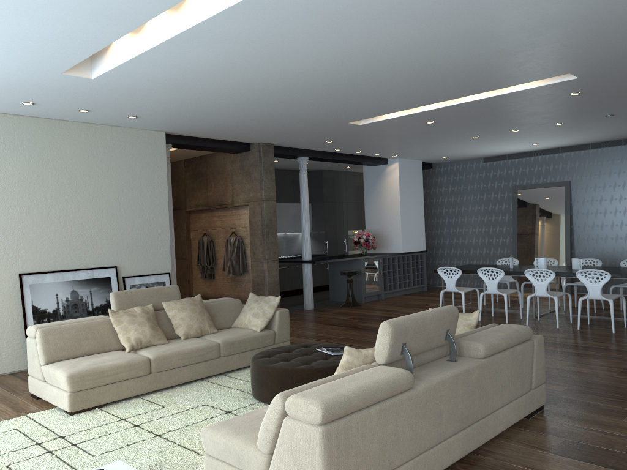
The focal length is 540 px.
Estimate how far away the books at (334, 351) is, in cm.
503.3
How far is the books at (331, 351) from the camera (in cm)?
502.8
